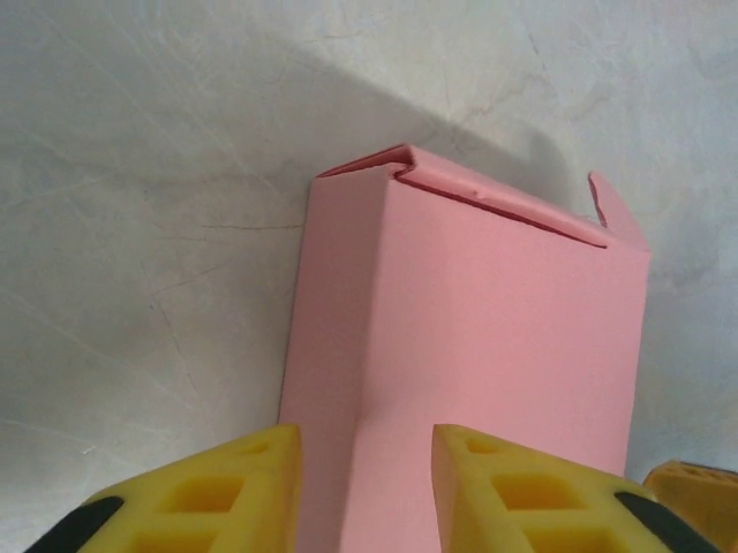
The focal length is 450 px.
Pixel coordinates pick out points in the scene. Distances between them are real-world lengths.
<question>Report the point-to-point distance between the point at (164, 84) and the point at (513, 363).</question>
<answer>4.7 inches.</answer>
<question>How far off is the point at (424, 123) from the point at (122, 55)?</question>
<answer>3.7 inches.</answer>
<question>What distance is there between the point at (366, 296) and the point at (457, 404)?</question>
<answer>1.6 inches.</answer>
<question>What's the range from the camera to the point at (366, 296)?</question>
<answer>4.2 inches.</answer>
<question>Is the point at (164, 84) at less than 2.2 inches from the camera? Return a boolean.</question>
<answer>False</answer>
<question>Give me the depth of the point at (424, 123).</question>
<answer>6.2 inches.</answer>
<question>In terms of depth, which comes first from the camera: the point at (513, 363) or the point at (122, 55)?</question>
<answer>The point at (122, 55).</answer>
<question>the point at (457, 404) further than 9 inches from cam
Return a boolean.</question>
<answer>False</answer>
